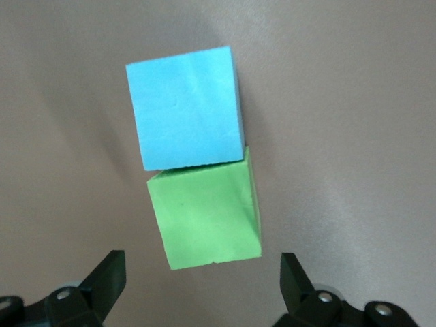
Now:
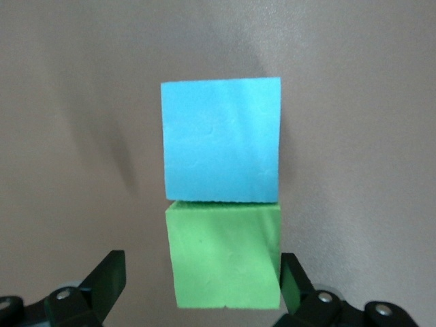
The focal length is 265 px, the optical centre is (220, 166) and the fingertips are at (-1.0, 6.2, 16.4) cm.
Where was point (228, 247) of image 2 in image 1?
[207, 206]
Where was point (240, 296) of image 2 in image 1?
[224, 250]
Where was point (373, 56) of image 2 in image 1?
[322, 22]
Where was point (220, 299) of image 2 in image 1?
[208, 256]
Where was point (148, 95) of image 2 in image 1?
[123, 84]
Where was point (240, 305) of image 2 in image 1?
[226, 259]
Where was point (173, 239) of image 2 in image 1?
[157, 206]
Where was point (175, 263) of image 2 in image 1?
[162, 229]
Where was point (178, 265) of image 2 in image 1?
[166, 230]
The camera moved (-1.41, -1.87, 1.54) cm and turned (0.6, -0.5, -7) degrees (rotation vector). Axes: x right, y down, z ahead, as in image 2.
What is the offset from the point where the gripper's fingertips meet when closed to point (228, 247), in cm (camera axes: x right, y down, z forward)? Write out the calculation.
In image 1: (207, 206)
Lens distortion: small
Corrected for the turn = (207, 206) rotated by (-0.6, 0.5, 7) degrees = (204, 207)
Parallax in y = 207 − 247 = -40 px
Pixels from centre = 207 − 166 = 41 px
Depth = (focal length × move down − pixels from centre × move ahead) ÷ parallax = (265 × (-1.87) − 41 × 1.54) ÷ (-40) = (-495.55 − 63.14) ÷ (-40) = -558.69 ÷ (-40) = 14.0 cm
Right of the camera = (x − centre x) × depth ÷ focal length = (228 − 220) × 14.0 ÷ 265 = 0.4 cm
Down from the camera = (y − centre y) × depth ÷ focal length = (247 − 166) × 14.0 ÷ 265 = 4.3 cm
Offset = (right, down, depth) − fingertips = (0.4, 4.3, 14.0) − (-1.0, 6.2, 16.4) = (1.4, -1.9, -2.4) cm
Would closing now pinch that exact spot? no
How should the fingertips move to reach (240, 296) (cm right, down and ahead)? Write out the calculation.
In image 1: (224, 250)
Lens distortion: small
Corrected for the turn = (224, 250) rotated by (-0.6, 0.5, 7) degrees = (216, 253)
Parallax in y = 253 − 296 = -43 px
Pixels from centre = 253 − 166 = 87 px
Depth = (focal length × move down − pixels from centre × move ahead) ÷ parallax = (265 × (-1.87) − 87 × 1.54) ÷ (-43) = (-495.55 − 133.98) ÷ (-43) = -629.53 ÷ (-43) = 14.6 cm
Right of the camera = (x − centre x) × depth ÷ focal length = (240 − 220) × 14.6 ÷ 265 = 1.1 cm
Down from the camera = (y − centre y) × depth ÷ focal length = (296 − 166) × 14.6 ÷ 265 = 7.2 cm
Offset = (right, down, depth) − fingertips = (1.1, 7.2, 14.6) − (-1.0, 6.2, 16.4) = (2.1, 1.0, -1.8) cm
Would closing now pinch that exact spot? maybe
